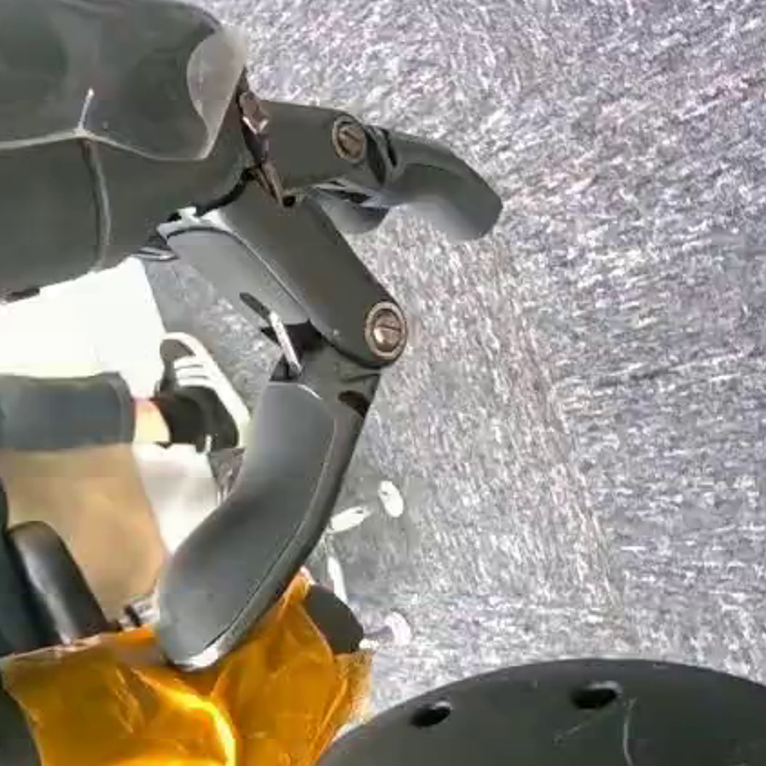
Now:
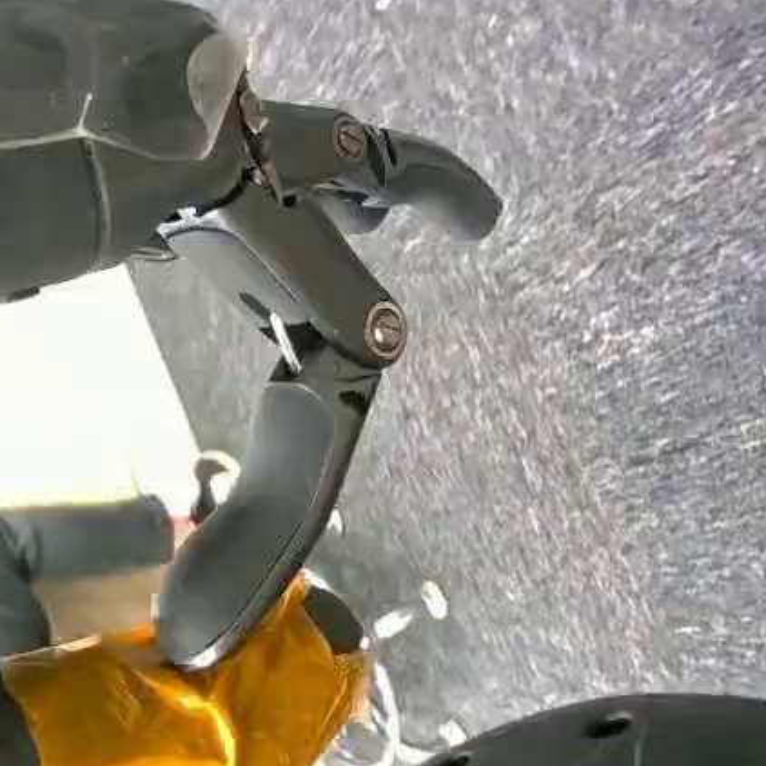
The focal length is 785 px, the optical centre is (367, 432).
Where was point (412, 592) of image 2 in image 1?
[371, 490]
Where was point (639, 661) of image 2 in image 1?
[584, 573]
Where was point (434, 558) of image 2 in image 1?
[395, 458]
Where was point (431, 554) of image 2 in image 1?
[392, 454]
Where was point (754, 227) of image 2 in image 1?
[756, 158]
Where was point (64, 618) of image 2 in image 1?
[22, 492]
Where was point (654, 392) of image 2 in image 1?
[632, 317]
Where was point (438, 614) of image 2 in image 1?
[394, 512]
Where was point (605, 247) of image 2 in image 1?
[601, 162]
